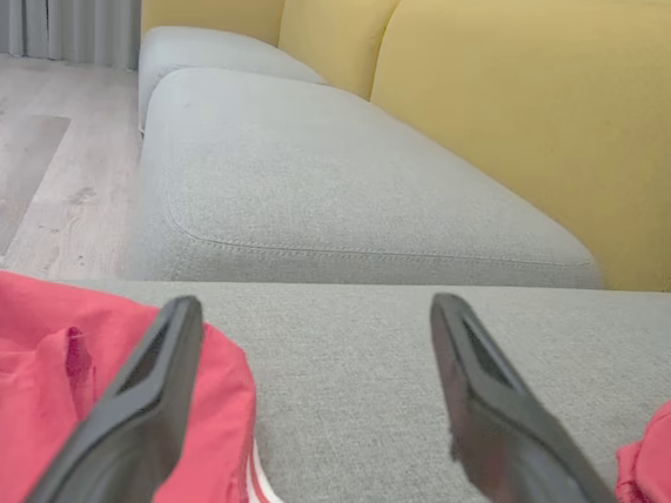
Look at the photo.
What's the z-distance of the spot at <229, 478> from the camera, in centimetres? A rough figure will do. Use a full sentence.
The z-distance from the camera to the spot at <229, 478> is 20 cm.
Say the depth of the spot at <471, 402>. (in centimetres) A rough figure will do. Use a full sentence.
The distance between the lens and the spot at <471, 402> is 8 cm.
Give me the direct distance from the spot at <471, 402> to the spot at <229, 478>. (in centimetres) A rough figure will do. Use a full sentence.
A string stretched from the spot at <471, 402> to the spot at <229, 478> would measure 15 cm.
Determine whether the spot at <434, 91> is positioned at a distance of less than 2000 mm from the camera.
Yes.
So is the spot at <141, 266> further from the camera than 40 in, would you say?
No.
